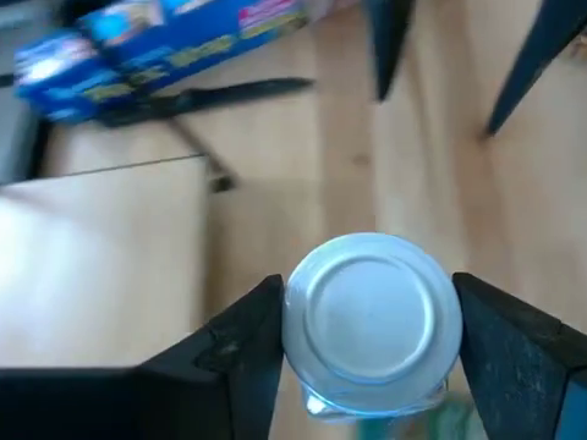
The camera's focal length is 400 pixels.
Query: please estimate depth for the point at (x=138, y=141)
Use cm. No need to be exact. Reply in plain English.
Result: Relative to the camera, the point at (x=138, y=141) sits at a depth of 38 cm.
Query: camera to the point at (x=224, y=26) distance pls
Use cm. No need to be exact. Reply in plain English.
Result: The point at (x=224, y=26) lies at roughly 35 cm from the camera.
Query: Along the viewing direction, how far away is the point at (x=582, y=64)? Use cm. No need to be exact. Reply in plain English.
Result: The point at (x=582, y=64) sits 28 cm from the camera.
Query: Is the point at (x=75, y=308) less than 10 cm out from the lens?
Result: Nope.
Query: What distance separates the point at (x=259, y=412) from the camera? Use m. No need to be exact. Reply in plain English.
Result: From where the picture was taken, the point at (x=259, y=412) is about 0.08 m away.
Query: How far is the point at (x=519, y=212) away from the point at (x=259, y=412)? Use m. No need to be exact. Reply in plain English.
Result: Taking depth into account, the point at (x=519, y=212) and the point at (x=259, y=412) are 0.25 m apart.
